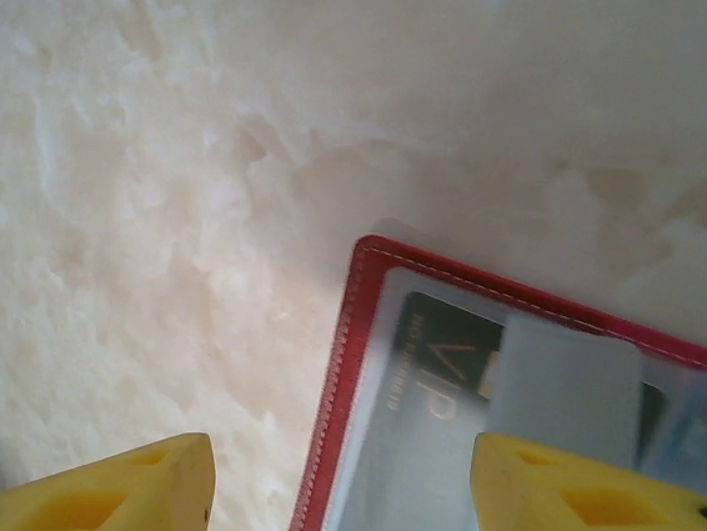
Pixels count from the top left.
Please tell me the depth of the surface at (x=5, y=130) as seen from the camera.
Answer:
The surface at (x=5, y=130) sits about 225 mm away.
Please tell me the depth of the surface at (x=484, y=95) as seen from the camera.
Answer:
The surface at (x=484, y=95) sits about 107 mm away.
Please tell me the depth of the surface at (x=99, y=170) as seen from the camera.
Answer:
The surface at (x=99, y=170) sits about 188 mm away.
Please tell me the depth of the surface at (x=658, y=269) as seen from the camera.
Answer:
The surface at (x=658, y=269) sits about 94 mm away.
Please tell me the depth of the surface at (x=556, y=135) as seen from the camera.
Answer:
The surface at (x=556, y=135) sits about 101 mm away.
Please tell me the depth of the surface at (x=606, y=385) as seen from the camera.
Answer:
The surface at (x=606, y=385) sits about 90 mm away.
